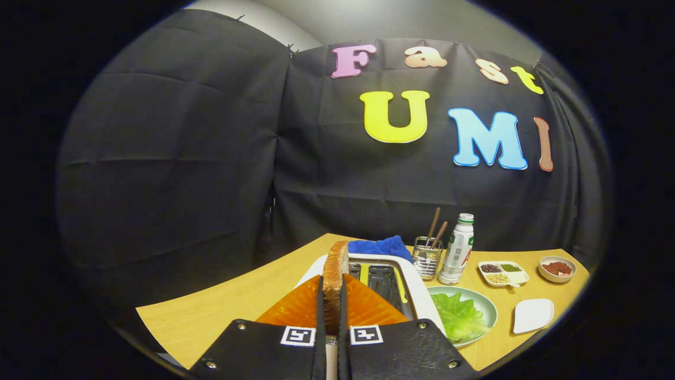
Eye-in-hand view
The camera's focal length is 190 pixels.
the utensil holder @ column 427, row 258 distance from viewpoint: 40.4 cm
viewer distance to the wooden table @ column 212, row 316: 20.9 cm
lens-to-point at column 355, row 178 distance: 85.4 cm
distance camera to the white toaster @ column 416, row 283: 14.9 cm
depth at the point at column 360, row 301: 9.4 cm
